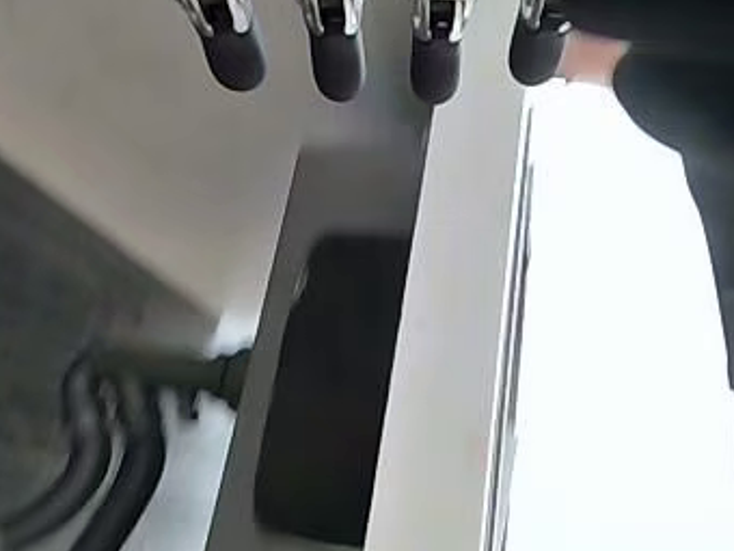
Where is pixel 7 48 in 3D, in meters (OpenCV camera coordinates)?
(-0.369, -0.236, 0.730)

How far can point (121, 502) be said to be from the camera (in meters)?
0.62

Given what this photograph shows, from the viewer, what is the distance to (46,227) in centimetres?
99.2

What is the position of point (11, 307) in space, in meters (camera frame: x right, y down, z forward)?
(-0.474, 0.042, 0.962)

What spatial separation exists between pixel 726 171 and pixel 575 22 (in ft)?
0.07

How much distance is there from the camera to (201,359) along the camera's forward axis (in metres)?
0.66

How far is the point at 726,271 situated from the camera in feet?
0.20

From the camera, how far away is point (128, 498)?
24.61 inches

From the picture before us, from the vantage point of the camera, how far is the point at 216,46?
0.523ft

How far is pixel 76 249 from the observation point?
105.1 cm

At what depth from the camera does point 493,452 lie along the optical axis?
1.052 ft

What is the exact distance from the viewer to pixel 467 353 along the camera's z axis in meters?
0.34

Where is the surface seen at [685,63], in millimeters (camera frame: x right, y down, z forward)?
(27, -18, 55)
